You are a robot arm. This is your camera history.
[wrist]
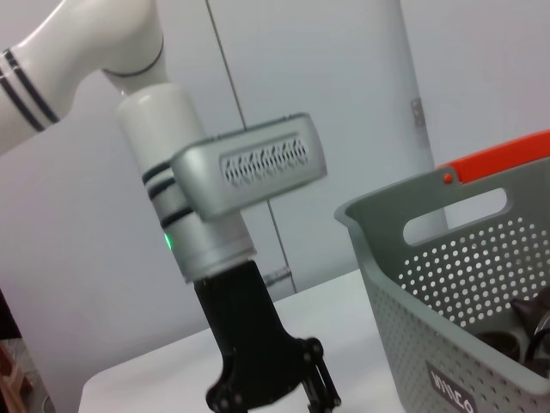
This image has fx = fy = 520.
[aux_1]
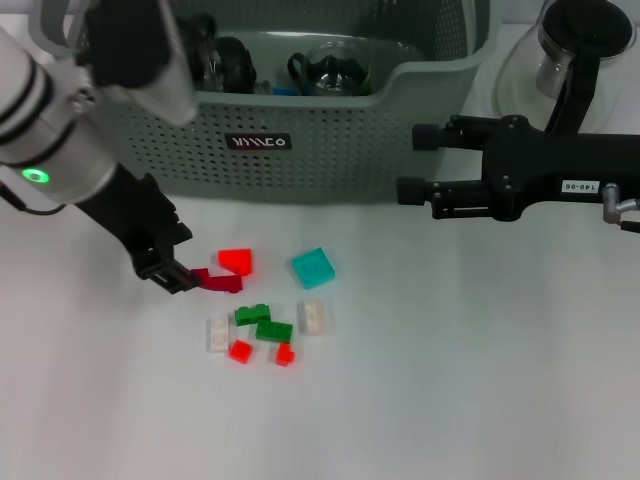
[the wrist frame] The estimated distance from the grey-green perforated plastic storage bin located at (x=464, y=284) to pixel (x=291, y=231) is 14.5 in.
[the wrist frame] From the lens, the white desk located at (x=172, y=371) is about 26.9 in away.
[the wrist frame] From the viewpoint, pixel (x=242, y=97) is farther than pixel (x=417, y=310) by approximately 18.3 in.
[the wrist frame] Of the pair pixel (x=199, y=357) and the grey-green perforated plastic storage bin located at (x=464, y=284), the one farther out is pixel (x=199, y=357).
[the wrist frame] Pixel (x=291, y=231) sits 33.3 in from the camera.
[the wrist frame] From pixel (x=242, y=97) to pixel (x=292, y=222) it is 8.4 in.
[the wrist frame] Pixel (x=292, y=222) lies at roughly 33.2 in from the camera.
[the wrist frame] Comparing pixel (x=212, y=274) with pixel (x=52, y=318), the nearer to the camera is pixel (x=212, y=274).
